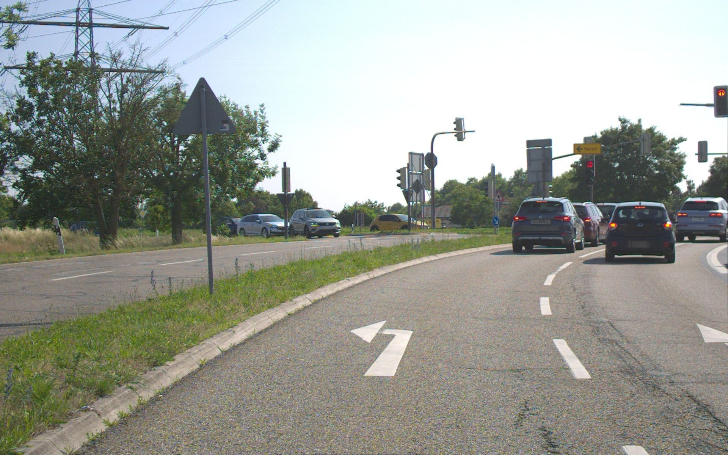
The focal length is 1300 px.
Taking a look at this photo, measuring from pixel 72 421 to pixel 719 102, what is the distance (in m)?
52.0

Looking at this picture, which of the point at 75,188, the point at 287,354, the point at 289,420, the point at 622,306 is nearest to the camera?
the point at 289,420

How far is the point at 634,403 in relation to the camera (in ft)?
31.4

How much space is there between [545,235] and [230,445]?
97.4 ft

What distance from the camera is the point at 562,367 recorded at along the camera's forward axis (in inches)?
456

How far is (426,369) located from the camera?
449 inches

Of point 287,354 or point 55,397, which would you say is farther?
point 287,354

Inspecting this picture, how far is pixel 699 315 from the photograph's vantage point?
1665cm

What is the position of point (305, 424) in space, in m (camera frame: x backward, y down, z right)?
(-8.61, 1.32, -0.37)

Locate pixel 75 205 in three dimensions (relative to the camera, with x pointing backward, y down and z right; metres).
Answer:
(-41.15, -0.54, -9.06)

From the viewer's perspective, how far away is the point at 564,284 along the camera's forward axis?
22611 millimetres

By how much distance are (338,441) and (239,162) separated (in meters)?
39.4

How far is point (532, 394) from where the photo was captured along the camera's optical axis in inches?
394

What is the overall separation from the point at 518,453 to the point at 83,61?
3436 cm

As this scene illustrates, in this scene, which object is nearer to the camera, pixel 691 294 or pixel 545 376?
pixel 545 376

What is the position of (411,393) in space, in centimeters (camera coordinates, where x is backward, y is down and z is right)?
(-1006, 131, 39)

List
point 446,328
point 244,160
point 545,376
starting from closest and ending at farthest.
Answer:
point 545,376
point 446,328
point 244,160

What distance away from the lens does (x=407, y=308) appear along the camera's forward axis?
1751 cm

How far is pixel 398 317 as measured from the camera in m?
16.4

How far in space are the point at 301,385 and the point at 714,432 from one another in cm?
341

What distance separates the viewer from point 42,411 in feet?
26.2

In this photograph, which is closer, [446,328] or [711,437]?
[711,437]

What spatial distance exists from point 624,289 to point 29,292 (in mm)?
9640
